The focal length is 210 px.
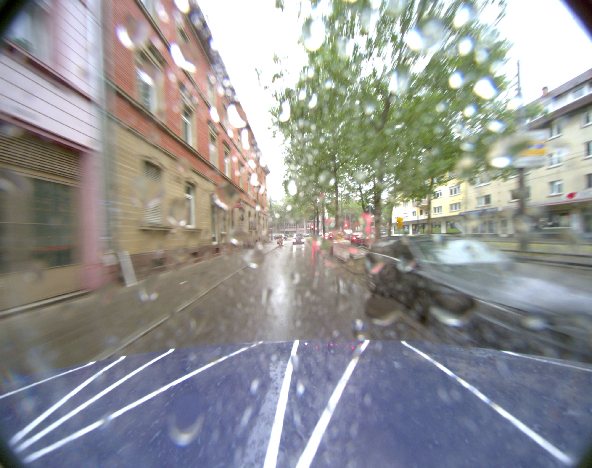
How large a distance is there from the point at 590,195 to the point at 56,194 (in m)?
32.0

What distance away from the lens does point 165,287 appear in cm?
637

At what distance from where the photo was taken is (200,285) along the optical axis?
263 inches

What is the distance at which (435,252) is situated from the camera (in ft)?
12.3

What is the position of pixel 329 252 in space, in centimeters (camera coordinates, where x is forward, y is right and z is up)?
(1701, 266, -133)

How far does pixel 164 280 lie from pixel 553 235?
3247 cm

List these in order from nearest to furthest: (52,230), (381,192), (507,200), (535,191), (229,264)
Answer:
(52,230), (381,192), (229,264), (535,191), (507,200)

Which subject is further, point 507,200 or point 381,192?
point 507,200

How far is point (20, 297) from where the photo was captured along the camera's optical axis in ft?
12.5

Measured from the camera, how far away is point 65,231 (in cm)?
481

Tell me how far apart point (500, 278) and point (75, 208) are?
8334mm

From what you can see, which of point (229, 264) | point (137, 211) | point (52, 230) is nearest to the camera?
point (52, 230)

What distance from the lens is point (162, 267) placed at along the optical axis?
7.56 m

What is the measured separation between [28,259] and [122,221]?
197 cm

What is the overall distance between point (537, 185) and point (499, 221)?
545 cm

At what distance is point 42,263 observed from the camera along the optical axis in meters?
4.18

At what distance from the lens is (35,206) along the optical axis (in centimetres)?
405

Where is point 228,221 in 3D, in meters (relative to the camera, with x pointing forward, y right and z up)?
(14.97, -4.97, 1.08)

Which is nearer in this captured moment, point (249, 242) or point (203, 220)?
point (203, 220)

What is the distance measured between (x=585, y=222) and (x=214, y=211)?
104 ft

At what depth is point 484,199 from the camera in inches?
1093

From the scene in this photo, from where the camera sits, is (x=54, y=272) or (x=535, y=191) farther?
(x=535, y=191)

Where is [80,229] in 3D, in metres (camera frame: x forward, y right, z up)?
(4.86, -5.06, 0.15)
